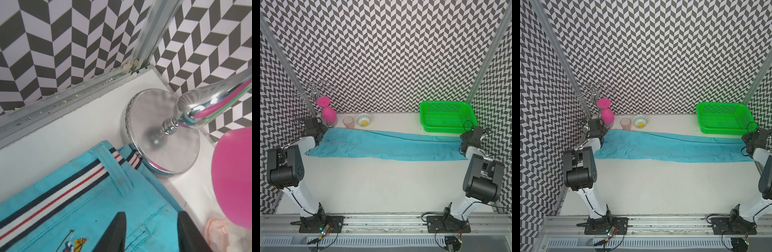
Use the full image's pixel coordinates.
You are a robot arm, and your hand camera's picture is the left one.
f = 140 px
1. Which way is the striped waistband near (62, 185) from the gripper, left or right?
Left.
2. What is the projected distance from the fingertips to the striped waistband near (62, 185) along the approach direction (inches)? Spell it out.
Two inches.
